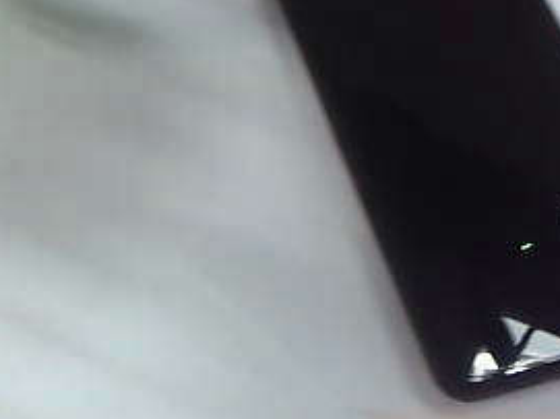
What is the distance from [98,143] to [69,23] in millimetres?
49

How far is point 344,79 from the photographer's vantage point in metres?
0.293

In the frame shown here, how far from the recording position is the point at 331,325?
0.880 ft

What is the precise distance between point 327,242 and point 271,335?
33 mm

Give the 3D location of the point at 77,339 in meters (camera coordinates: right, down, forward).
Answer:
(-0.057, 0.037, 0.263)

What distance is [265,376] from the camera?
26.1 cm

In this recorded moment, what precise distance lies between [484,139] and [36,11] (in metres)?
0.153

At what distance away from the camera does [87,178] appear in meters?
0.285

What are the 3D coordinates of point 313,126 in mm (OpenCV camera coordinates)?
(10, -26, 297)

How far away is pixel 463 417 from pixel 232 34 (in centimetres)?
14.1

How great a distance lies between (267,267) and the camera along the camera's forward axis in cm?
27.5

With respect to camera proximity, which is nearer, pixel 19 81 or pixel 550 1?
pixel 19 81

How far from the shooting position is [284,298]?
271mm

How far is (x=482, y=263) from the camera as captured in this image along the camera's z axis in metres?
0.268

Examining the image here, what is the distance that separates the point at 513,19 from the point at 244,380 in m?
0.143

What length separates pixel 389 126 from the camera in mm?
286

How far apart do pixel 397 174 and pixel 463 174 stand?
1.9 cm

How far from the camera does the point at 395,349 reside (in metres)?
0.266

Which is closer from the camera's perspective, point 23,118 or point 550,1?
point 23,118

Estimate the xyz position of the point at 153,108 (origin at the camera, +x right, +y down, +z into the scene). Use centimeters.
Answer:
(-4.0, -3.2, 29.7)
